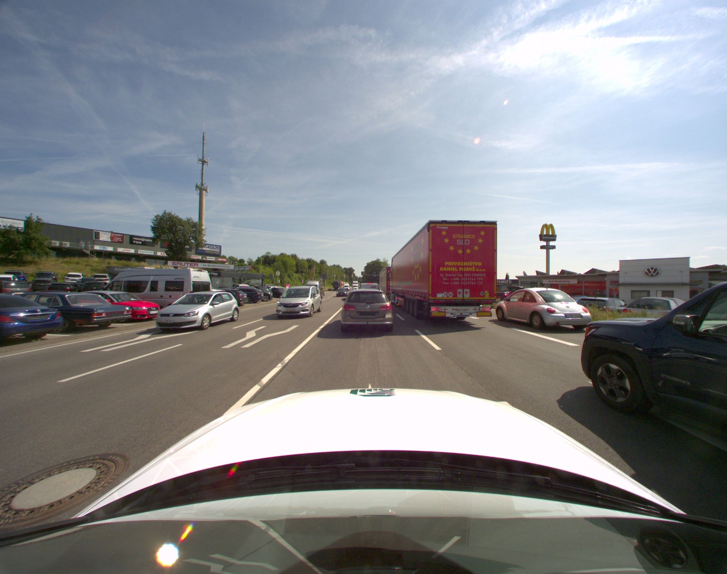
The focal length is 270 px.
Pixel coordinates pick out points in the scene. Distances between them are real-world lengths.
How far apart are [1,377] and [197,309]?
18.5 feet

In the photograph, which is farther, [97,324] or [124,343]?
[97,324]

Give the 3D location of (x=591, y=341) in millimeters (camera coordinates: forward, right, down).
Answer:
(3580, 2929, 729)

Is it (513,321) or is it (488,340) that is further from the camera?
(513,321)

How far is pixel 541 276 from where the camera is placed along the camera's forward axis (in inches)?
1380

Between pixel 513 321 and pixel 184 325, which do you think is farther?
pixel 513 321

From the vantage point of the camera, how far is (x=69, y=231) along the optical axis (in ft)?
190

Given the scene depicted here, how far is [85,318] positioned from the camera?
32.5 feet

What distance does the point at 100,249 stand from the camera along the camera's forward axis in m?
60.4

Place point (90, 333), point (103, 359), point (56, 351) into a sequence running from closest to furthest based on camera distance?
point (103, 359) → point (56, 351) → point (90, 333)

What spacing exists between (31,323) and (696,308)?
1400 centimetres

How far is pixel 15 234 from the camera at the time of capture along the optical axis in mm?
45411

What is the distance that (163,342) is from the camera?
8.07 metres

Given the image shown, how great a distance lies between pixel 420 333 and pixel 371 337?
1.77 metres

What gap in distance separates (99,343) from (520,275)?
129 feet

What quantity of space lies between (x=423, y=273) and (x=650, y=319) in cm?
814

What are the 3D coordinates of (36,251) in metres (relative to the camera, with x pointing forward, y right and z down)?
(46.98, -57.32, -5.83)

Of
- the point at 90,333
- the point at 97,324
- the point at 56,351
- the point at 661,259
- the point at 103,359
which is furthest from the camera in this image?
the point at 661,259

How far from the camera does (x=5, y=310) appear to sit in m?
7.57

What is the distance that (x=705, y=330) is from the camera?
2506 millimetres

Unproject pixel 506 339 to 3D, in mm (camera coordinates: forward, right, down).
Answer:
(7678, 3896, 1517)

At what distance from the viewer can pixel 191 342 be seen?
26.0 ft

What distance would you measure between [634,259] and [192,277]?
37.0 m
